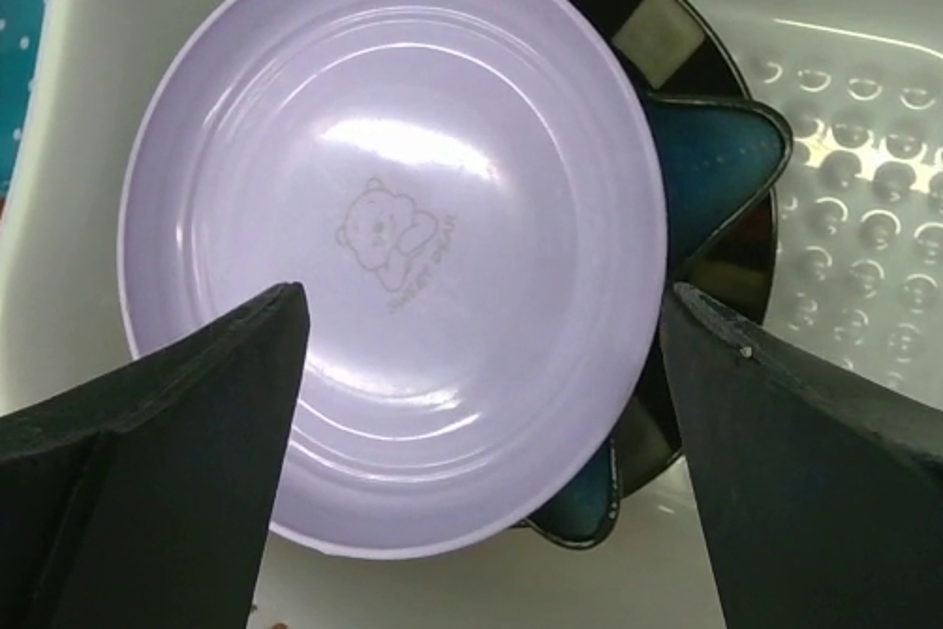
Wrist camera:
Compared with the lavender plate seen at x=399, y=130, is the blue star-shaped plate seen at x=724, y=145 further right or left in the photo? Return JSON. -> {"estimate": "right"}
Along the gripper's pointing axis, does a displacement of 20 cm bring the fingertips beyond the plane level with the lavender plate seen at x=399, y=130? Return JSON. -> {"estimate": true}
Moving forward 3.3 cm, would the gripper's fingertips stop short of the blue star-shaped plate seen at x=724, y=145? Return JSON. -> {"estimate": true}
